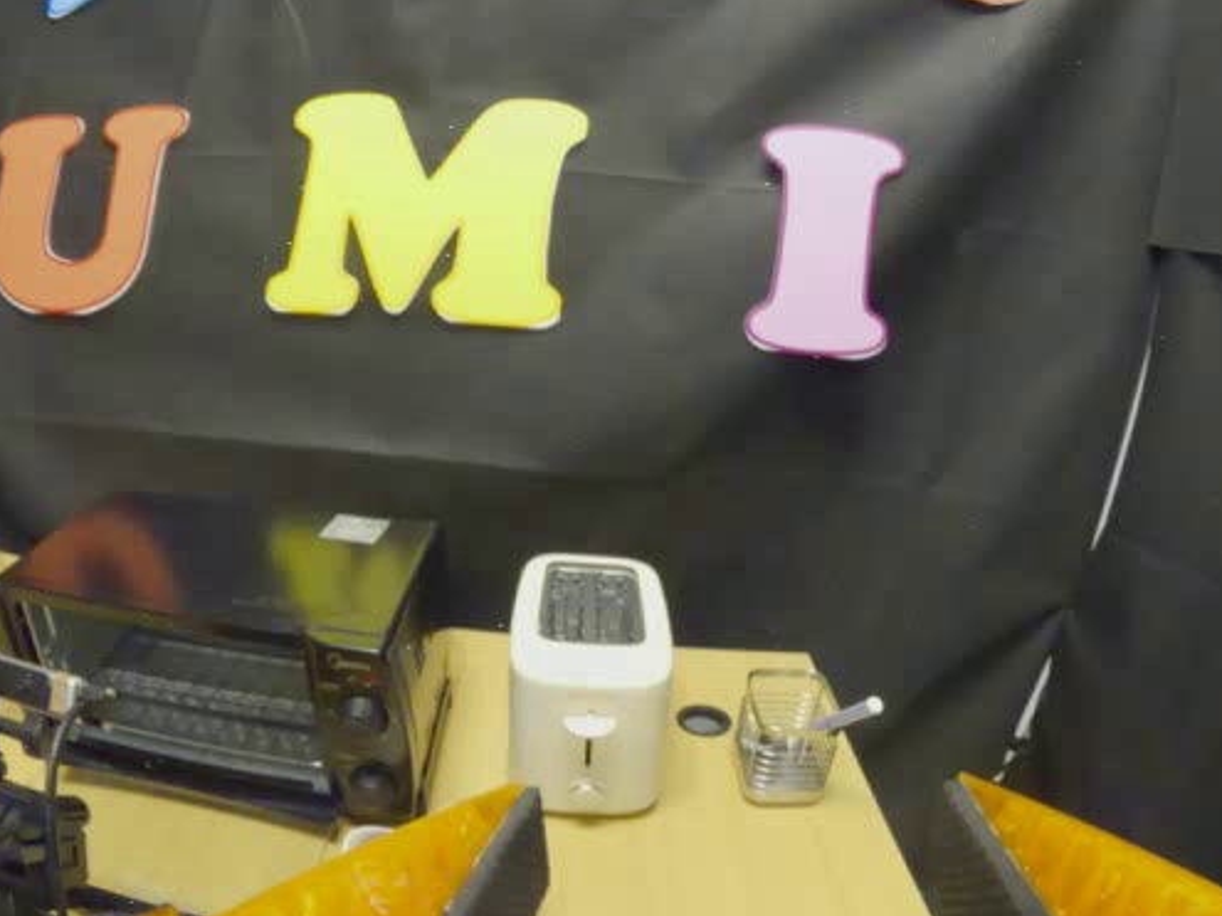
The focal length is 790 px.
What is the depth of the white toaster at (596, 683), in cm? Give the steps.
Physical size ≈ 11.3 cm
Edge pixels: (512, 683), (667, 683)
Size in the image = 667 - 512 = 155 px
Distance from the camera = focal length × physical size / size in the image = 790 × 11.3 / 155 = 57.6 cm
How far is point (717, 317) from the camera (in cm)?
87.0
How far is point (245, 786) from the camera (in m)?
0.508
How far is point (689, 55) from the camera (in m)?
0.781
